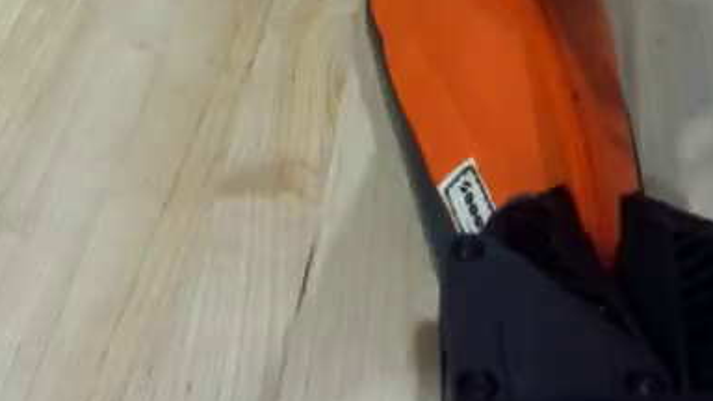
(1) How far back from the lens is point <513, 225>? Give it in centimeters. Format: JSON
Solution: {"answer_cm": 16.5}
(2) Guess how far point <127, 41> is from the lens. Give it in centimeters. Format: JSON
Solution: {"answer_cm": 33.9}
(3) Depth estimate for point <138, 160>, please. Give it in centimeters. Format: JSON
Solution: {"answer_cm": 30.9}
